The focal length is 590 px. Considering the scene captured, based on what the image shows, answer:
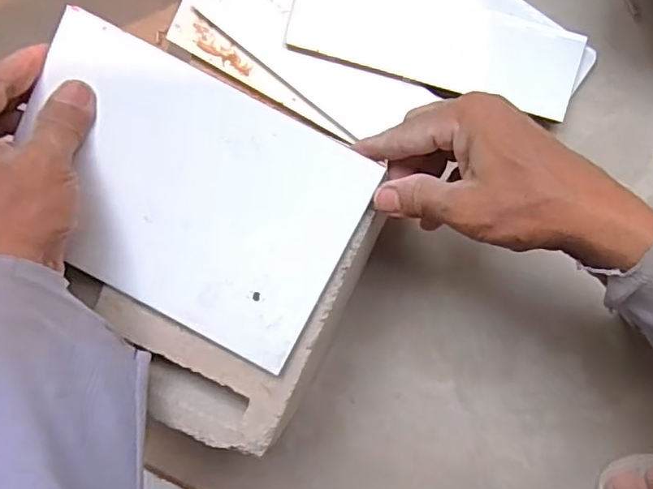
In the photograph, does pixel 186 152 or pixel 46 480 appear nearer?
pixel 46 480

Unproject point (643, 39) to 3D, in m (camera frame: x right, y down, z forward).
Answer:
(0.215, -0.140, 0.365)

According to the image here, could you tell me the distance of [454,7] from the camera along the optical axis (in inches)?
15.45

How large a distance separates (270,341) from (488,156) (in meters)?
0.171

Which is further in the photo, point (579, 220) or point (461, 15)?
point (461, 15)

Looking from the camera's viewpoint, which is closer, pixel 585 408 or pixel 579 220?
pixel 579 220

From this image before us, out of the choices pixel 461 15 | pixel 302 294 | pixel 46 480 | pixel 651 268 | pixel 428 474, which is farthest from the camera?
pixel 428 474

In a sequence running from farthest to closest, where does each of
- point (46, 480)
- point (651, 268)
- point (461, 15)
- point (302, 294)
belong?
point (461, 15) > point (302, 294) > point (46, 480) > point (651, 268)

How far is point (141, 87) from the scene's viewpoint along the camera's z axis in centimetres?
35.4

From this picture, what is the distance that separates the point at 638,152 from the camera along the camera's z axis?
0.382 meters

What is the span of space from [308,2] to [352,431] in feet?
1.058

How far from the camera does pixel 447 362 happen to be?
0.449 meters

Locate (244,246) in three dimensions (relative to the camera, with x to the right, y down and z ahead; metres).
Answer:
(-0.045, 0.001, 0.358)

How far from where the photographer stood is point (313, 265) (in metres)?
0.348

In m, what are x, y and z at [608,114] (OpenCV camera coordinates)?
(0.197, -0.091, 0.383)

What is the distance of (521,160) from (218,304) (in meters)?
0.197

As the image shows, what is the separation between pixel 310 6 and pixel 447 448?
0.343m

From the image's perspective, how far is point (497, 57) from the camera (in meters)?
0.387

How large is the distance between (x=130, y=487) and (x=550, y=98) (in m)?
0.336

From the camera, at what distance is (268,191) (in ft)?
1.143

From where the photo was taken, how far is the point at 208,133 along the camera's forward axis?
35.0 cm

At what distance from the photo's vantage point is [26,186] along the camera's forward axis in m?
0.322

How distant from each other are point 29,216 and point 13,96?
0.084 meters
